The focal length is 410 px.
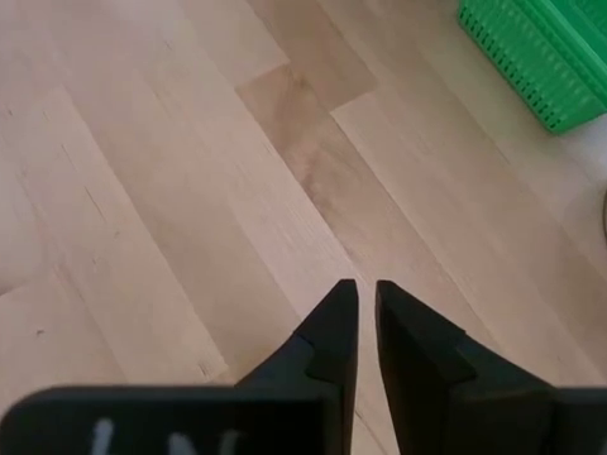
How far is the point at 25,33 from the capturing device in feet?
0.927

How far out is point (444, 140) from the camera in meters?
0.284

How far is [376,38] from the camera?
0.308 m

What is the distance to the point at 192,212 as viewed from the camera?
25.2 cm

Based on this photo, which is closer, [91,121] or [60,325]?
[60,325]

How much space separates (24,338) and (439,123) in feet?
0.928

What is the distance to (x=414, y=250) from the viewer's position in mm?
255

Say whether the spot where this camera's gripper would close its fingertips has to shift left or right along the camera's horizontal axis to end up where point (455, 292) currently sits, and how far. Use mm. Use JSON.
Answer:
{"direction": "right", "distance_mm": 76}

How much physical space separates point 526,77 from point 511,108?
0.023 m

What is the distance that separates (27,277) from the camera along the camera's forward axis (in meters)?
0.232

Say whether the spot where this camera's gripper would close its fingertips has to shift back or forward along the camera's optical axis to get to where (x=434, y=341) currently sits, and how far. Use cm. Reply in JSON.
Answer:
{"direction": "back", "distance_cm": 3.9}

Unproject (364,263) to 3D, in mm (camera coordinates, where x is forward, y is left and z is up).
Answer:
(250, -38, -22)

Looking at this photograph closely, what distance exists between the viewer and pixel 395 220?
261mm

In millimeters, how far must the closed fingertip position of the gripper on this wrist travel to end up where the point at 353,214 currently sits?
155

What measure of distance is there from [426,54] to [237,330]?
24.2cm

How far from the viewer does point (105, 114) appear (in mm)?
268

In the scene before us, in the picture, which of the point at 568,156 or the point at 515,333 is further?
the point at 568,156

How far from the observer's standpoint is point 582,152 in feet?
0.957

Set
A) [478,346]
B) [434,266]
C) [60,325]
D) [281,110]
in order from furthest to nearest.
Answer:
[281,110] > [434,266] > [60,325] > [478,346]

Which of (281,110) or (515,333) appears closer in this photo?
(515,333)

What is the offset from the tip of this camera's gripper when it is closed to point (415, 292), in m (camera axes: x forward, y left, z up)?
(0.139, -0.050, -0.021)

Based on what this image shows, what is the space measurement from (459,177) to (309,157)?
10.4 cm

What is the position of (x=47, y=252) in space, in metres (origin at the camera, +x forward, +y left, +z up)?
(0.237, 0.141, -0.014)

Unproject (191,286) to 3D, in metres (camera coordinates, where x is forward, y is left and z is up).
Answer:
(0.237, 0.063, -0.033)

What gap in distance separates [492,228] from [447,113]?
9.0cm

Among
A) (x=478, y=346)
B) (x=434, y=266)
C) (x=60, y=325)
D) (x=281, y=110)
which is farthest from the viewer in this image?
(x=281, y=110)

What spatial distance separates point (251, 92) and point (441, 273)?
17.4 cm
